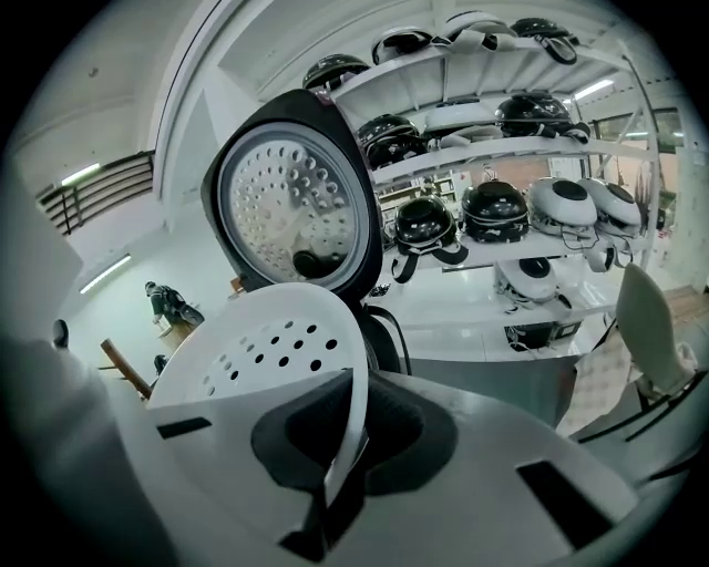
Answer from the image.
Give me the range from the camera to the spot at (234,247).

0.249 m or so.

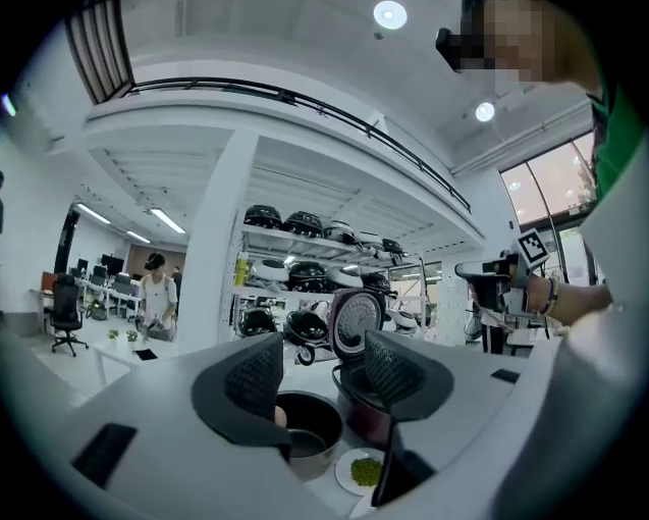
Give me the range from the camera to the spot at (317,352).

1.040 m or so.

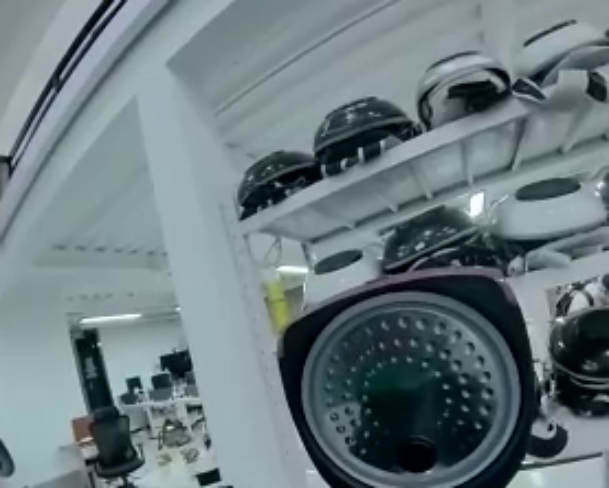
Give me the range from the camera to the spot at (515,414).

0.296 m or so.

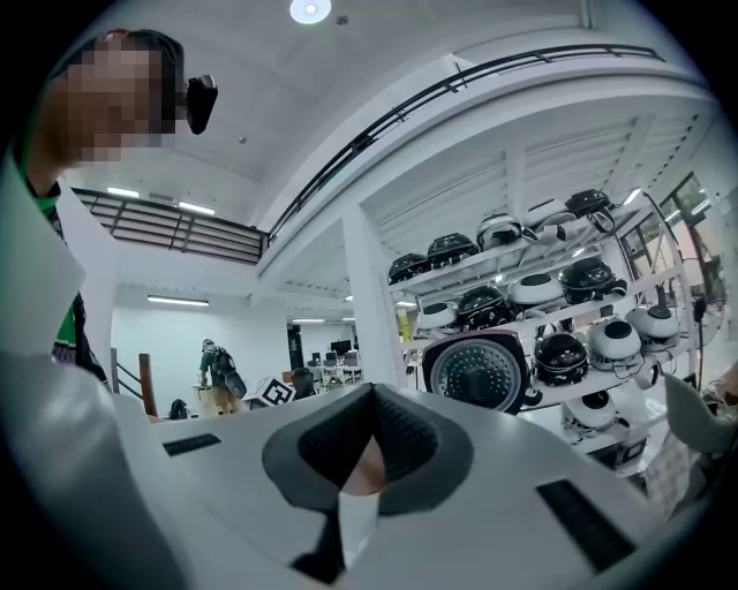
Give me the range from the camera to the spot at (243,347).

3.435 m or so.

